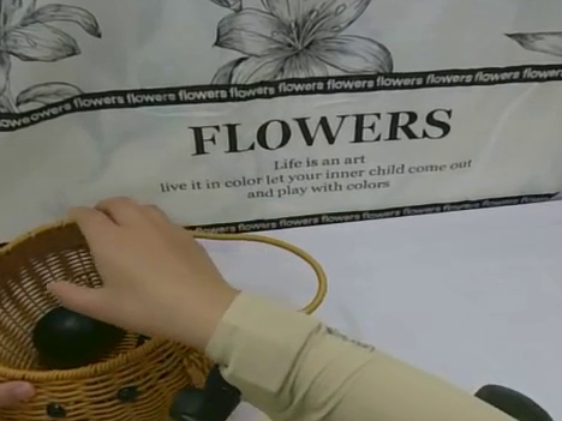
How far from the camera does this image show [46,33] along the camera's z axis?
55.1 cm

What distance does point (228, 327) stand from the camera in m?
0.315

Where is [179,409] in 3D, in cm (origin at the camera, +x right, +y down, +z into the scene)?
(-6.4, 13.9, 35.2)

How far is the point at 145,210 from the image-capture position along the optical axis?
403 millimetres

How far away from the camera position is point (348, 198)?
2.436 ft

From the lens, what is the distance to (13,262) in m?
0.555

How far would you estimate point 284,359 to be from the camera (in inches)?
11.96

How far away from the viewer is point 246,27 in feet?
1.937

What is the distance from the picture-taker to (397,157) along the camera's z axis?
71.4cm

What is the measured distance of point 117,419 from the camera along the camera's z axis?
1.425ft

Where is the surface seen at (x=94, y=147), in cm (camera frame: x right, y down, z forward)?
(-20.8, -7.6, 65.9)
